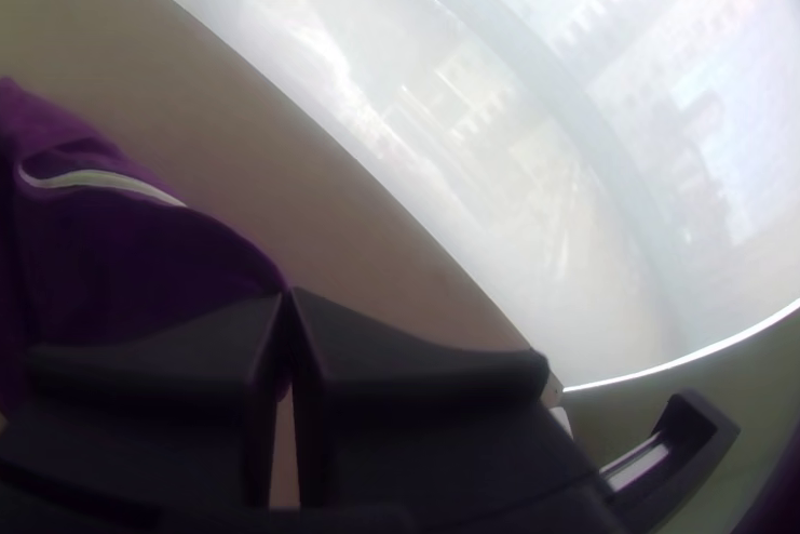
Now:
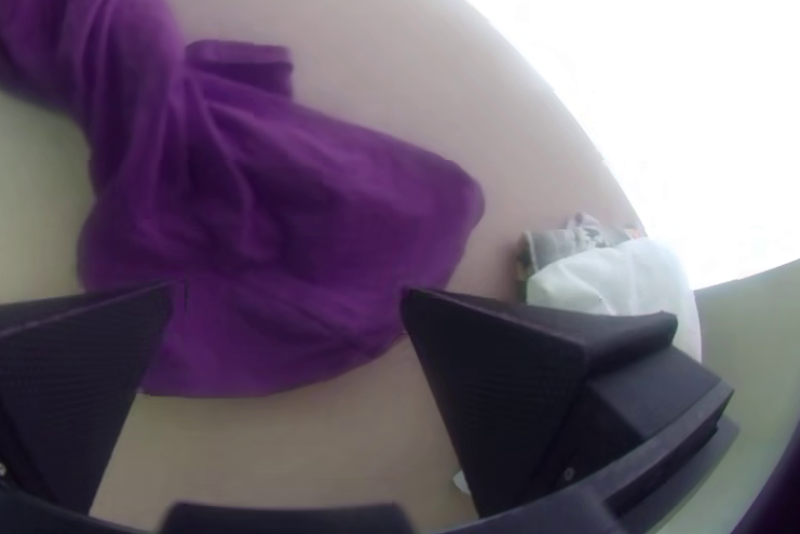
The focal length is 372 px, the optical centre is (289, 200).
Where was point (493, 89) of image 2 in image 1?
[376, 279]
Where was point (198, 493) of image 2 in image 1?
out of view
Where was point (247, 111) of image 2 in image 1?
hidden
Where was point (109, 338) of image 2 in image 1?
on the gripper
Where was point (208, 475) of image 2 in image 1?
out of view
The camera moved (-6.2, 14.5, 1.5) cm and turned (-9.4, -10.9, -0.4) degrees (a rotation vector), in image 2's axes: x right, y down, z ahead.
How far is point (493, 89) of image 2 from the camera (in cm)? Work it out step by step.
In image 1: (376, 279)
Lens distortion: too large to triangulate
Depth by eye: about 35.0 cm
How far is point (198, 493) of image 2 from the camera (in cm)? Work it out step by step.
In image 1: out of view, so can't triangulate
Depth by eye: about 20.1 cm
